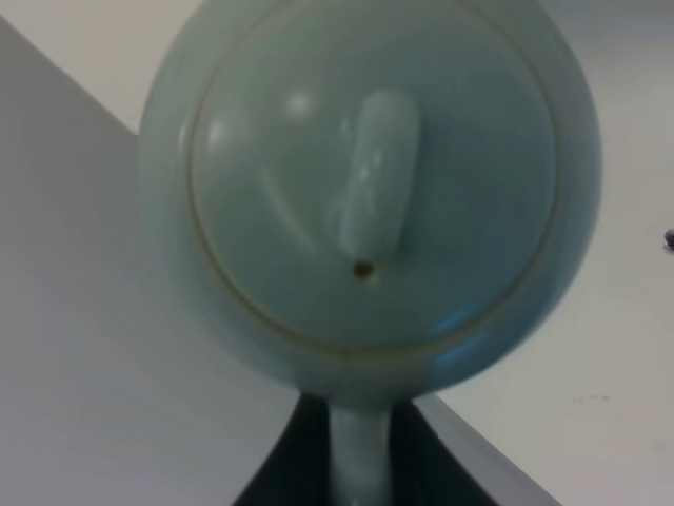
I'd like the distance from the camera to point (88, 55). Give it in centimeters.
It's 28.2 cm away.
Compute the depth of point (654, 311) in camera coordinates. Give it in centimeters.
Depth: 24.4 cm.
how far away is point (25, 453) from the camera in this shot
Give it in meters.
Around 0.382 m.
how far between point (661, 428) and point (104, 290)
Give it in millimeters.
Somewhere around 318 mm.
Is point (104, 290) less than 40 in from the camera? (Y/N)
Y
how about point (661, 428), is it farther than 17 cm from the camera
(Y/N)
Y
